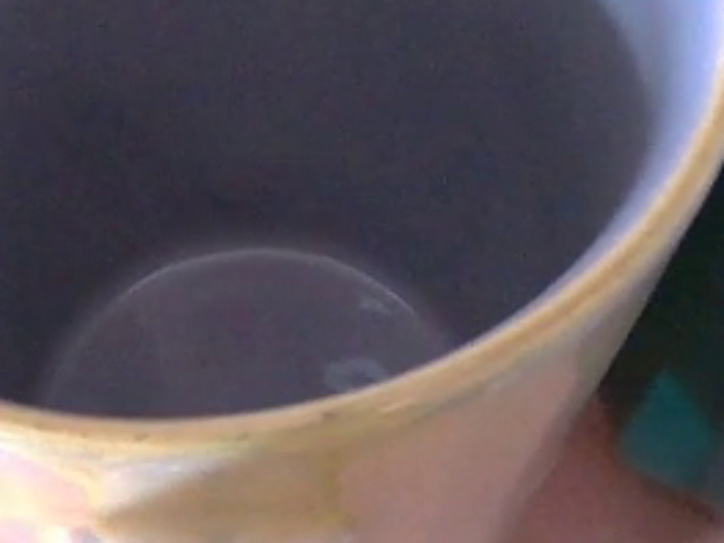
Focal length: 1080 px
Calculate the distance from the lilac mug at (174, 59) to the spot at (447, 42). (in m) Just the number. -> 0.035
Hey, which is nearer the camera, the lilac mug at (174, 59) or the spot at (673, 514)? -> lilac mug at (174, 59)
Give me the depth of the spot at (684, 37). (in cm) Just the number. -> 9.1
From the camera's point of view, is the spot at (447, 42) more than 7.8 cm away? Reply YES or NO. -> YES.
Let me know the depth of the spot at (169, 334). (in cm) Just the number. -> 16.2
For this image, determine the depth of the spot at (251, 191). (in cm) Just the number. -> 15.8
